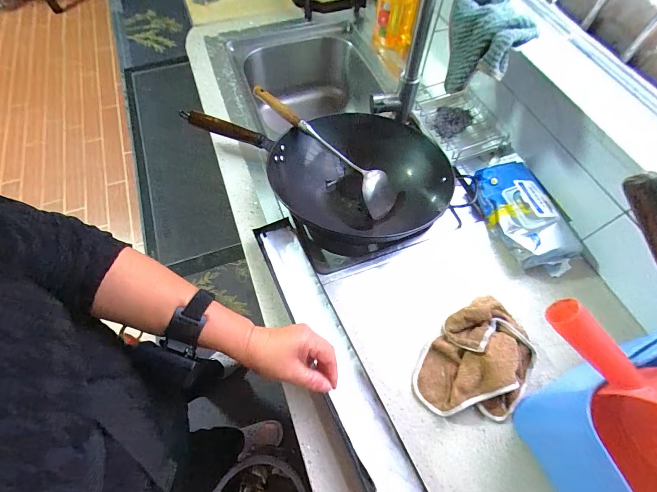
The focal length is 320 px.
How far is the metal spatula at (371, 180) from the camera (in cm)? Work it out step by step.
Edge pixels: (257, 85), (383, 217)
Actual size ~ 40.3 cm
Apparent size = sqrt((383 - 257)**2 + (217 - 85)**2) = 182 px
Distance = focal length * actual size / apparent size = 320 * 40.3 / 182 = 70.9 cm
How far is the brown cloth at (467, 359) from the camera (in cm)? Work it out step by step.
Edge pixels: (510, 313), (433, 413)
Actual size ~ 19.0 cm
Apparent size = sqrt((510 - 433)**2 + (413 - 313)**2) = 126 px
Distance = focal length * actual size / apparent size = 320 * 19.0 / 126 = 48.3 cm
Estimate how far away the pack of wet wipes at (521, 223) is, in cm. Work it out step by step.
Edge pixels: (487, 166), (561, 275)
Actual size ~ 25.4 cm
Apparent size = sqrt((561 - 487)**2 + (275 - 166)**2) = 132 px
Distance = focal length * actual size / apparent size = 320 * 25.4 / 132 = 61.6 cm
